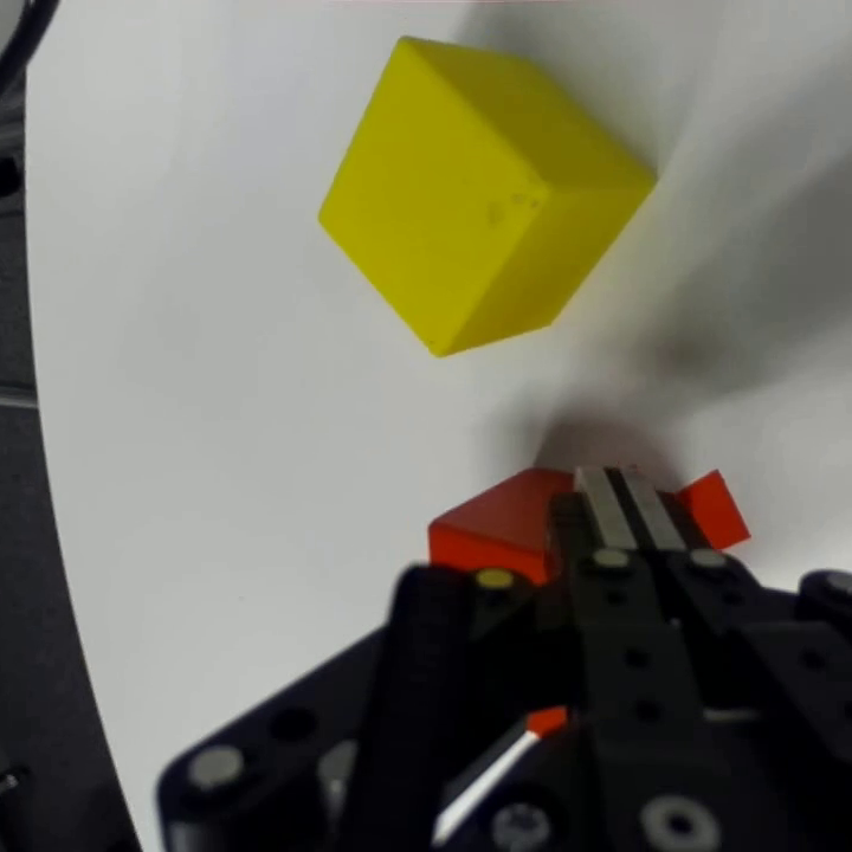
[request] The yellow cube: how wide in centimeters? Digits only.
[reply] 6.6
[request] Find the distance between the yellow cube and the camera. Give it in centimeters. Digits only.
[reply] 16.6
